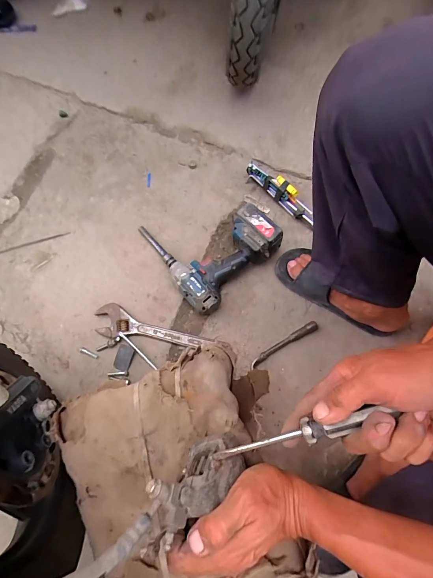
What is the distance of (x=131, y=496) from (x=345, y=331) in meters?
0.50

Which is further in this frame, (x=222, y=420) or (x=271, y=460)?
(x=271, y=460)

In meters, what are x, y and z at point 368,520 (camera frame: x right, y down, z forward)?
(0.131, 0.200, 0.262)

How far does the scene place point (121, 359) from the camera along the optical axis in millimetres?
616

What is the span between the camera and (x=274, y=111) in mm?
791

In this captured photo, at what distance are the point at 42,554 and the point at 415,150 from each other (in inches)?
22.09

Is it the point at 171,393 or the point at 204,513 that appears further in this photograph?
the point at 171,393

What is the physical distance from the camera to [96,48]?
85.4 centimetres

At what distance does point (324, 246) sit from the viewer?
1.656 feet

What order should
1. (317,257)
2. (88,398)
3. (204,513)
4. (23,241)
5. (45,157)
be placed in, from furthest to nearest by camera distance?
(45,157)
(23,241)
(317,257)
(88,398)
(204,513)

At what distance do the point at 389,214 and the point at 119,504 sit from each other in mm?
418

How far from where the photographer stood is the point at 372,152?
263 mm

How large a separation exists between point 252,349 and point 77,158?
2.115 feet

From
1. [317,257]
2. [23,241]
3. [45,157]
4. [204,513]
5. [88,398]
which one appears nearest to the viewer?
[204,513]

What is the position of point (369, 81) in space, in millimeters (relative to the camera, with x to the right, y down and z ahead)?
(121, -164, 239)

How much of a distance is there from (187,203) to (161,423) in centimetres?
52.3

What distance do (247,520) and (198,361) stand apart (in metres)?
0.17

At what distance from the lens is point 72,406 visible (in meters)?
0.39

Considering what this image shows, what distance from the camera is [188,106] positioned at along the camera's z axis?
815 millimetres

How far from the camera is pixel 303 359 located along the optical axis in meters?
0.62

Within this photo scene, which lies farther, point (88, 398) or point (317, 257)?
point (317, 257)

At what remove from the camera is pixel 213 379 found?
1.244 ft

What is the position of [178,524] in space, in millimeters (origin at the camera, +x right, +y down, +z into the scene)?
(-33, 206, 266)
